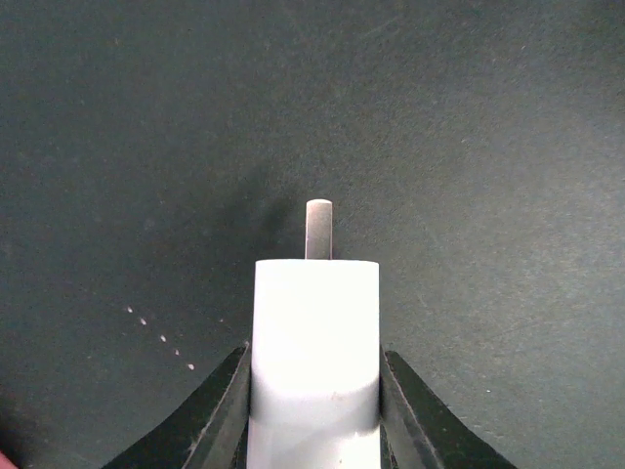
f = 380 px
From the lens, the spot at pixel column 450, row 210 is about 121 millimeters away.
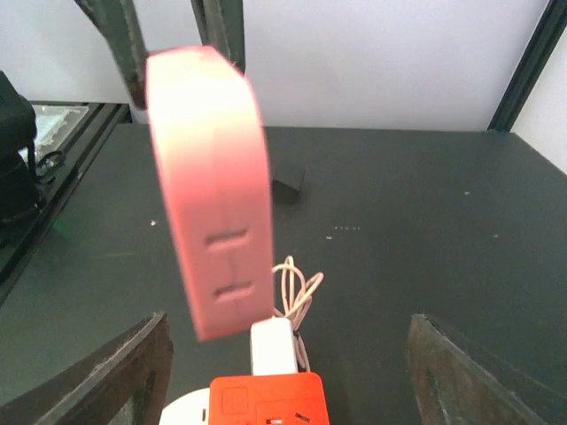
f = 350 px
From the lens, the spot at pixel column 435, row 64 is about 624 millimeters away.
